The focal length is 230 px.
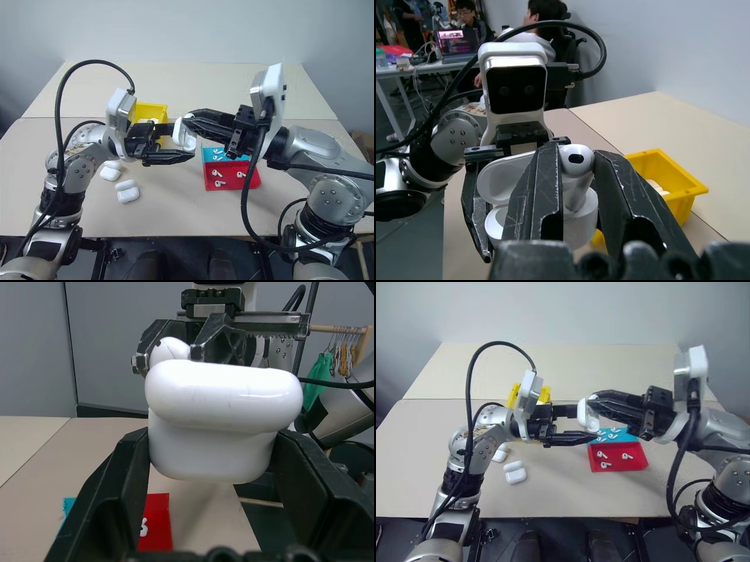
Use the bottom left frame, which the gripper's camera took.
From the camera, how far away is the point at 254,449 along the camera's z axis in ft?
0.28

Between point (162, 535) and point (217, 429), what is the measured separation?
264 mm

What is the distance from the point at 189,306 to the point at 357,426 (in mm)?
272

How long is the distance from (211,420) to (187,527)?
0.28 m

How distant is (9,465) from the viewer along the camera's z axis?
16.98 inches

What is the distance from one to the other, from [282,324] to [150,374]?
9.2cm

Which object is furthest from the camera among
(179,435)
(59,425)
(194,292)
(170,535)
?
(59,425)

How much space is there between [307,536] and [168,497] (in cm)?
28.7

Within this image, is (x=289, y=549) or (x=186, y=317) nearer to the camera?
(x=289, y=549)

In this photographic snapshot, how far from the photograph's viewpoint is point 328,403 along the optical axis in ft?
1.00

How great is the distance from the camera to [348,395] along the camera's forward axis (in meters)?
0.28

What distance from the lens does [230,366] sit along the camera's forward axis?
7.4 cm

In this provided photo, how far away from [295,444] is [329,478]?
1.7 centimetres

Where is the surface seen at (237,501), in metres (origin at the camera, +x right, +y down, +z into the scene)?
(0.077, 0.123, 0.356)

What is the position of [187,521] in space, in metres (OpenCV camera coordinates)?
(0.000, 0.138, 0.319)

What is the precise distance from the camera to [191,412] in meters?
0.07

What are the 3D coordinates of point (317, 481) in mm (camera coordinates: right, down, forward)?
(35, 16, 62)

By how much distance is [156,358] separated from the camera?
8.9 centimetres

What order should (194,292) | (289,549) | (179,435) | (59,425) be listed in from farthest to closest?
(59,425)
(194,292)
(179,435)
(289,549)

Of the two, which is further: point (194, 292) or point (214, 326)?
point (194, 292)

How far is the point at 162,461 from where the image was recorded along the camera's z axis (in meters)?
0.09

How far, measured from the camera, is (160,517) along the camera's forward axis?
32.2 centimetres

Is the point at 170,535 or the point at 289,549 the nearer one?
the point at 289,549
